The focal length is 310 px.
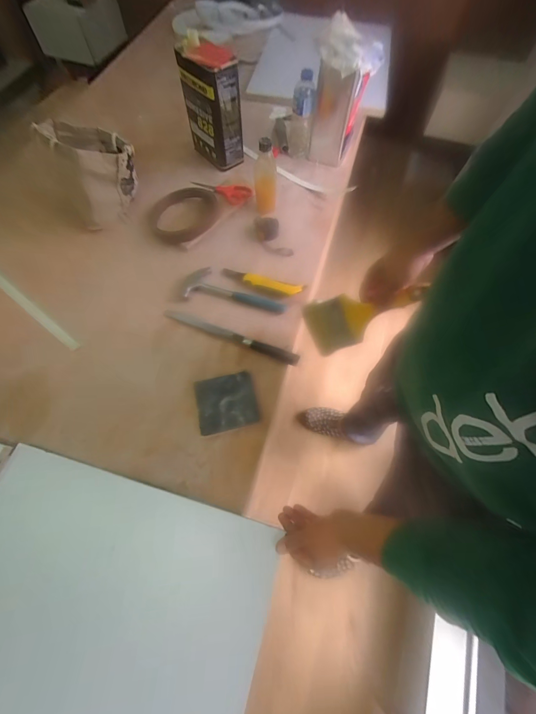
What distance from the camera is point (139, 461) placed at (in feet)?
1.849

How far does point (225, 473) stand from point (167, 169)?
2.806 ft

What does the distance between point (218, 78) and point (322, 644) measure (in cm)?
164.4

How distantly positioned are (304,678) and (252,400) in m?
1.013

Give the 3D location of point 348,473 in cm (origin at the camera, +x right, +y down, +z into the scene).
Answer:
(29.8, 43.1, 113.1)

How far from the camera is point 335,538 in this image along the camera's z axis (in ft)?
1.490

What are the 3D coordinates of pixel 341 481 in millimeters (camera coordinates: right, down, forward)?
(267, 453, 1112)

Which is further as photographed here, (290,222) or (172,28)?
(172,28)

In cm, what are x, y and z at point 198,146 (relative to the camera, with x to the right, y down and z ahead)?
(-20.5, -62.4, 90.4)

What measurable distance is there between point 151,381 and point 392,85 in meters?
1.488

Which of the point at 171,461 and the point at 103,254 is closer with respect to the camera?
the point at 171,461

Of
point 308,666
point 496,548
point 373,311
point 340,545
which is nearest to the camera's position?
point 496,548

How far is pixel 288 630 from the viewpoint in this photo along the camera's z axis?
3.349ft

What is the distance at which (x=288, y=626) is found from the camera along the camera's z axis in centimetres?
102.5

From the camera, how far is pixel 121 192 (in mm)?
794

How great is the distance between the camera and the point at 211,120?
788mm

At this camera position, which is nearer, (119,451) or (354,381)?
(119,451)

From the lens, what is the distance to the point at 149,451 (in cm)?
57.5

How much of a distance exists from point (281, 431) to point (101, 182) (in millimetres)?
955

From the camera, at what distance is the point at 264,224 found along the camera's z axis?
811 millimetres

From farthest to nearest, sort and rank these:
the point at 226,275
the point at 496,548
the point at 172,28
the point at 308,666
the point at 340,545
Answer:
the point at 172,28 → the point at 308,666 → the point at 226,275 → the point at 340,545 → the point at 496,548

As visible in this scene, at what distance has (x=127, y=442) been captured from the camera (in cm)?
58.6

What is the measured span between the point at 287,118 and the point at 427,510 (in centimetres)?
116.8
